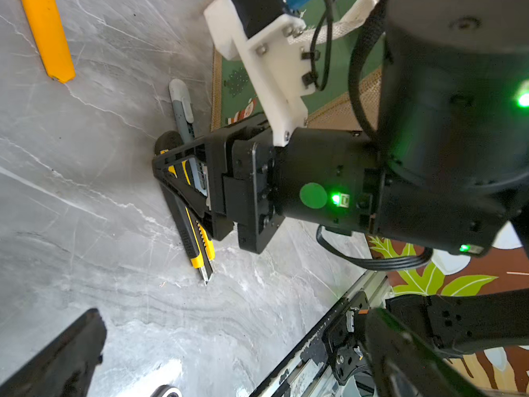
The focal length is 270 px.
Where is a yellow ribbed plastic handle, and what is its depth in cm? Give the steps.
Position in the image: (57, 68)
Opposite edges: (25, 12), (55, 0)
Apparent size = sqrt((55 - 25)^2 + (12 - 0)^2) = 32 px
Physical size ≈ 2.8 cm
Depth = focal length * physical size / apparent size = 270 * 2.8 / 32 = 23.6 cm
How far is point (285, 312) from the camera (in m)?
0.370
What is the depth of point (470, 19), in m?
0.070
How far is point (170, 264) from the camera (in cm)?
26.6
